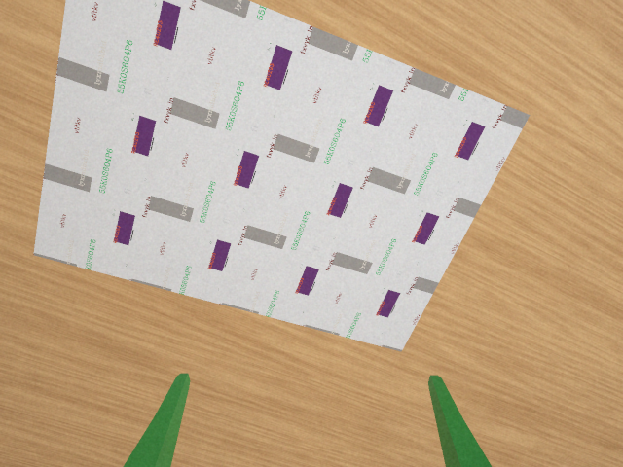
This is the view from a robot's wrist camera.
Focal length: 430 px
[request] left/right distance from the fingertips to the sheet of paper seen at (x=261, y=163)
[inches]
[reply] 1.3 inches to the left
[request] How far is point (x=201, y=44) from the end effector fingertips, in inches?
[reply] ~8.4 inches
[request] What's the horizontal offset of point (x=250, y=154) from the tool tip in this view, in inches?
[reply] 1.6 inches to the left
[request] Project the fingertip-to-sheet of paper vector onto the approach axis: how long is it, in inches?
[reply] ~7.0 inches
[request] Say how far the tool tip is from point (x=529, y=297). [inches]
[reply] ~10.9 inches
